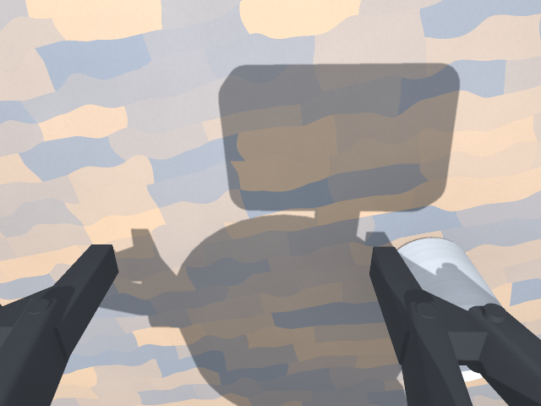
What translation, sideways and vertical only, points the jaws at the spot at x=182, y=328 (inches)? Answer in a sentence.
The in-plane displacement between the gripper axis and the spot at x=182, y=328 amounts to 1.1 inches left and 2.1 inches down.
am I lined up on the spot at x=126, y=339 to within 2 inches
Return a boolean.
false
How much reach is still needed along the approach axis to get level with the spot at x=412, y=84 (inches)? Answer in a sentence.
The forward distance from the fingertips along the gripper's pointing direction to the spot at x=412, y=84 is 0.9 inches.
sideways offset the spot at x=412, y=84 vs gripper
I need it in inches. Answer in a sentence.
Compared with the fingertips, the spot at x=412, y=84 sits off to the side by 1.9 inches right.
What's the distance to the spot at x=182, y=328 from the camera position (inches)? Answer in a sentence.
From the lens, the spot at x=182, y=328 is about 6.4 inches away.
